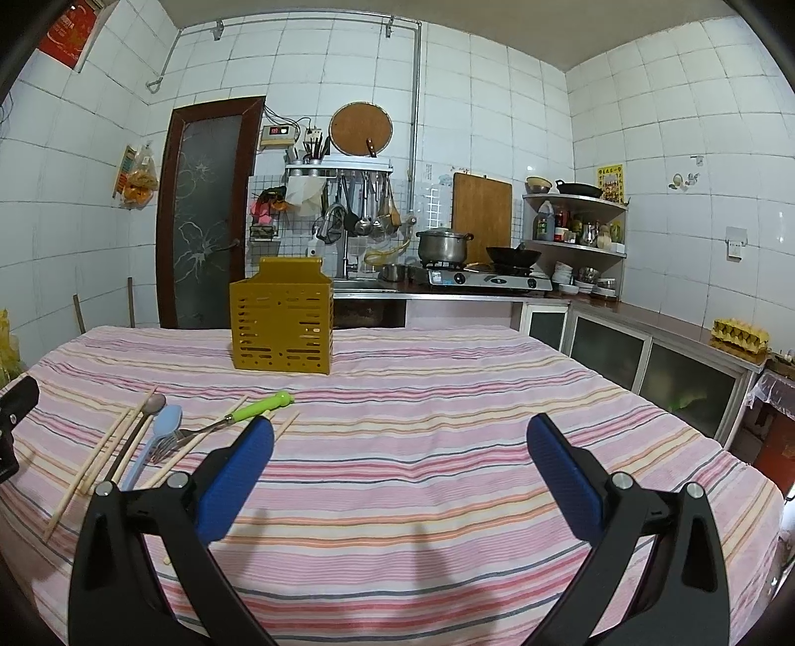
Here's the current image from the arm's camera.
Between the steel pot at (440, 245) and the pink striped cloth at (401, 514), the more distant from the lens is the steel pot.
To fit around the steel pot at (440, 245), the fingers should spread 16.3 cm.
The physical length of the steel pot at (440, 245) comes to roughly 23.0 cm.
